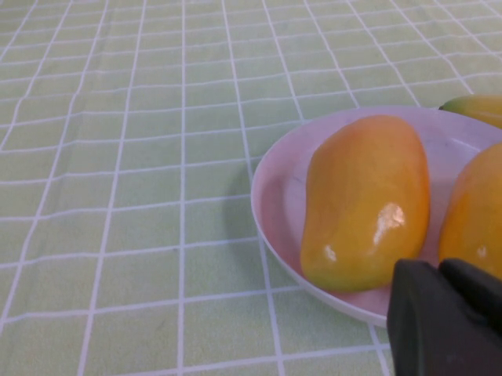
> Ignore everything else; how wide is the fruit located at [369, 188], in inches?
My estimate is 2.5 inches.
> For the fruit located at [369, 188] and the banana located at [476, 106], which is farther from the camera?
My answer is the banana.
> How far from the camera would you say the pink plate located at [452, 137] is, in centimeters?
The camera is 34.1 centimeters from the pink plate located at [452, 137].
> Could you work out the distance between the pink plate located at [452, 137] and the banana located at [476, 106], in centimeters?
Close to 2.8 centimeters.
